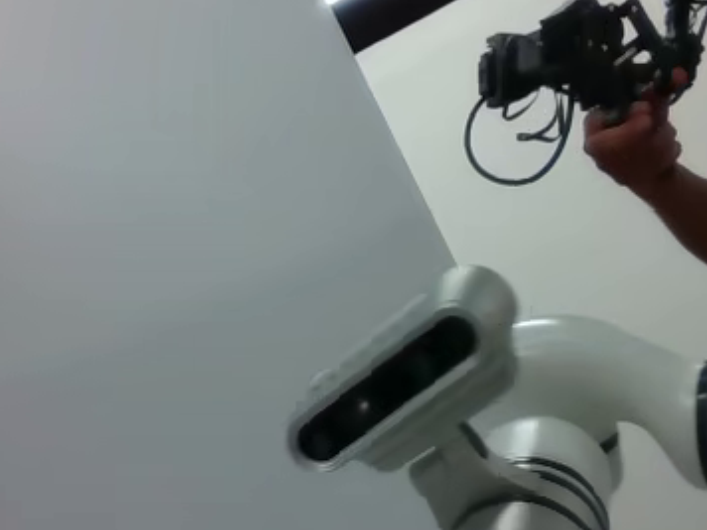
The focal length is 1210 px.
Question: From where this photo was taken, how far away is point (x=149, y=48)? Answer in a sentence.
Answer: The estimated depth of point (x=149, y=48) from the camera is 99.2 centimeters.

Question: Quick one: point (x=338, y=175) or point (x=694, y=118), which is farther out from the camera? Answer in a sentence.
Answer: Measured from the camera, the farther of point (x=694, y=118) and point (x=338, y=175) is point (x=694, y=118).

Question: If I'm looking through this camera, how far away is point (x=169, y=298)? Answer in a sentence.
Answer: Point (x=169, y=298) sits 94.3 centimeters from the camera.

